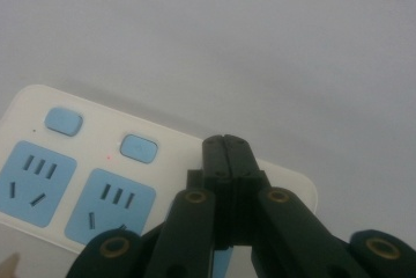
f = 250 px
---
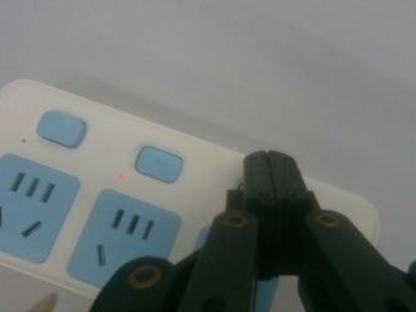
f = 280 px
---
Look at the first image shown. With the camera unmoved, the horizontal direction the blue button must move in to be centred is right.
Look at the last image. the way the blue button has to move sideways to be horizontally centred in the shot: right.
